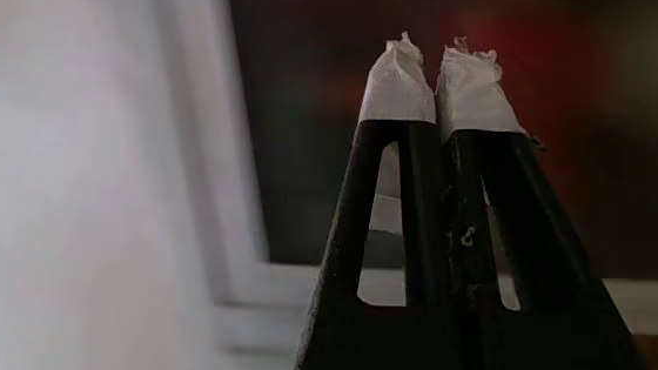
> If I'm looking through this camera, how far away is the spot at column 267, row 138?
488 millimeters.
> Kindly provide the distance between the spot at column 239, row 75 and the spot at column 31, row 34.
345 millimeters.
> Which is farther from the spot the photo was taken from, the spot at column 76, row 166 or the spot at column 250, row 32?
The spot at column 76, row 166.
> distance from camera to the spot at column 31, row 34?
722 millimeters.
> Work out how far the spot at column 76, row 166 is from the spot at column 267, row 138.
367 millimeters.
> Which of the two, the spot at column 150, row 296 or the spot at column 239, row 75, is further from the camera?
The spot at column 150, row 296.
